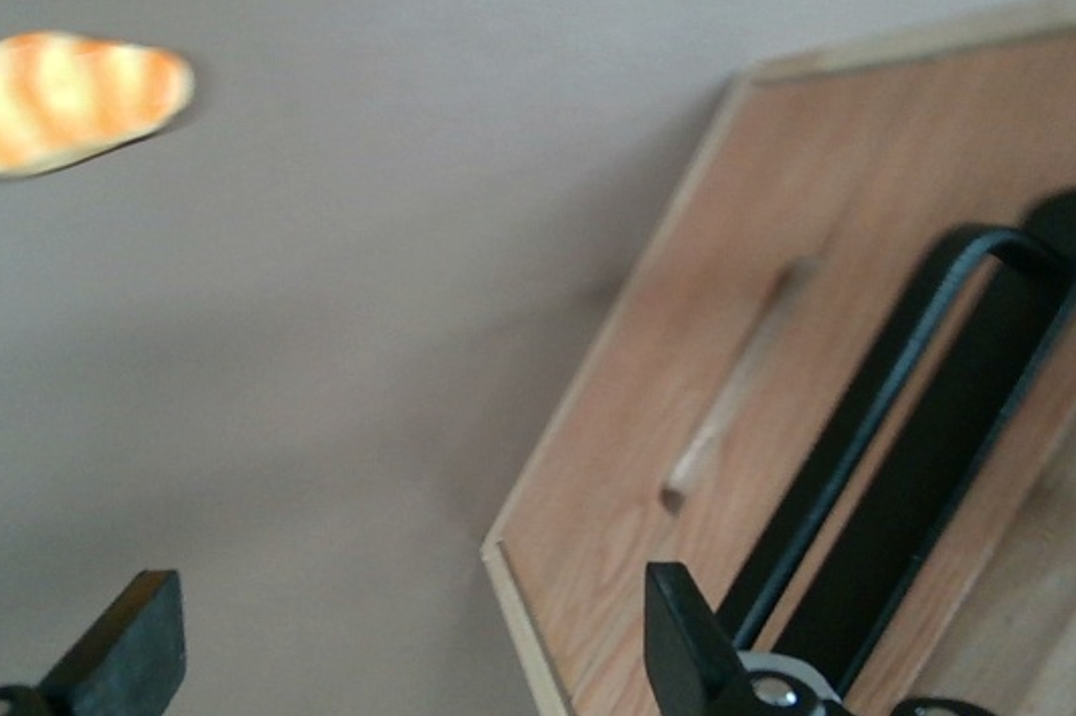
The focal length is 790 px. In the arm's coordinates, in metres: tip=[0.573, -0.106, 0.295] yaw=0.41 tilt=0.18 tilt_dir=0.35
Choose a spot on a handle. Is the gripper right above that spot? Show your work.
Handle: at (866, 421)
Going straight down, the gripper lands at: (350, 295)
Error right in the picture: about 0.125 m
Error up in the picture: about 0.008 m (as if seen from straight overhead; perspective puts the point's pixel below the landing spot)
Picture right, in the arm's axes = (cos(yaw), sin(yaw)) = (cos(0.41), sin(0.41)) = (0.917, 0.399)
Picture up, in the arm's axes = (-sin(yaw), cos(yaw)) = (-0.399, 0.917)
Move = error right * picture right + error up * picture up = 0.125 * (0.917, 0.399) + 0.008 * (-0.399, 0.917) = (0.111, 0.057) m
New position = tip + move = (0.573, -0.106) + (0.111, 0.057) = (0.684, -0.049) m
Distance to move = sqrt(0.111^2 + 0.057^2) = 0.125 m
Lined up (within 0.02 m)? 0.125 >= 0.02, so no
